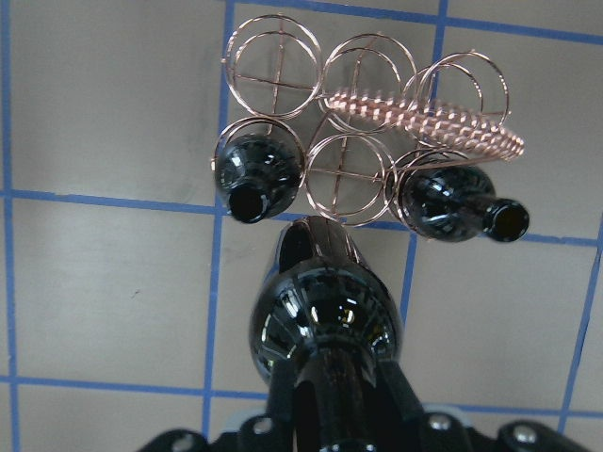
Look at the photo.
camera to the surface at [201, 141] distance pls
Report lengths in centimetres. ~49.9 cm
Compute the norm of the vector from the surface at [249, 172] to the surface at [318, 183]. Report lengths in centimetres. ~20.0 cm
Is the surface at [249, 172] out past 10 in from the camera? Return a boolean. true
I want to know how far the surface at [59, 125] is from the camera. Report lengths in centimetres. ~49.0 cm
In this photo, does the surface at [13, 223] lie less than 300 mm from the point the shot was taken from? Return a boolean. false
